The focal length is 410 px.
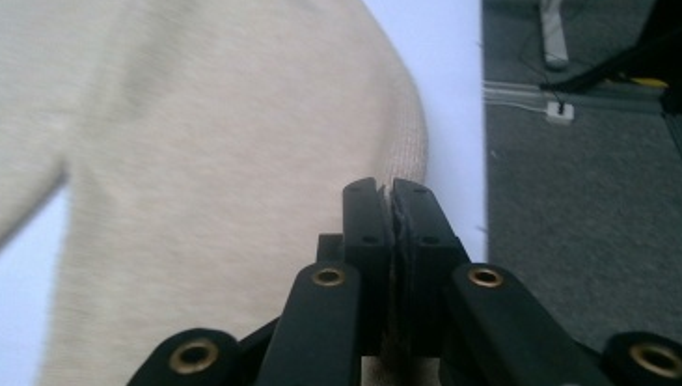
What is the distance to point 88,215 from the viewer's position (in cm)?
15.3

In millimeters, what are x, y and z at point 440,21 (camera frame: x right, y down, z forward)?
(59, -101, 239)

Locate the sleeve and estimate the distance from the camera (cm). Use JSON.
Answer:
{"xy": [189, 146], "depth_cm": 17.9}

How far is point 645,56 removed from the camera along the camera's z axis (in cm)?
129.1

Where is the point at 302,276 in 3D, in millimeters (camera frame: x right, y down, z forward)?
(-7, 15, 74)

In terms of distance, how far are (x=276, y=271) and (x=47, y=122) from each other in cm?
15.1

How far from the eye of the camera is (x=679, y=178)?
1.100 meters

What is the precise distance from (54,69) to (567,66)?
1628mm

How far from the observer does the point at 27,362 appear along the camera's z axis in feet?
0.404

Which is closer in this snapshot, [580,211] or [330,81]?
[330,81]

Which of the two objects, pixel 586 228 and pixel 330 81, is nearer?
pixel 330 81

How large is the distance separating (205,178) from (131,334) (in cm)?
7.5

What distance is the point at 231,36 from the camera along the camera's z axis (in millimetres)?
223

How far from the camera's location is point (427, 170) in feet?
0.540

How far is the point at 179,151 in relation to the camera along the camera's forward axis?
0.177 m

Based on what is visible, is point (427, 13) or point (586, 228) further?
point (586, 228)

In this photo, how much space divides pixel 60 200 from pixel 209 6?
13.5 centimetres

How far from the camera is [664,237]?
38.46 inches
